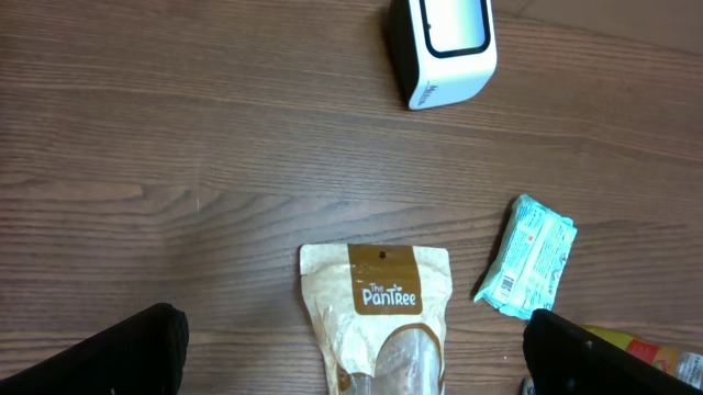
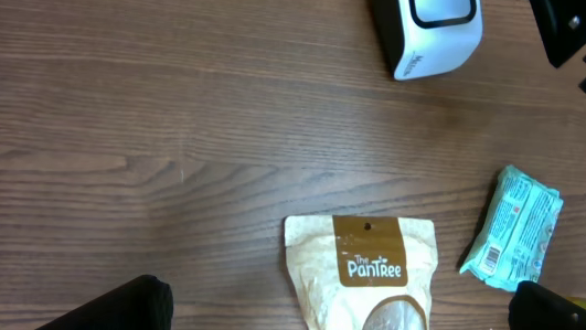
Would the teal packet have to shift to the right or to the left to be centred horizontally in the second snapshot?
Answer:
Left.
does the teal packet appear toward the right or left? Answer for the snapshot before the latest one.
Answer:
Right.
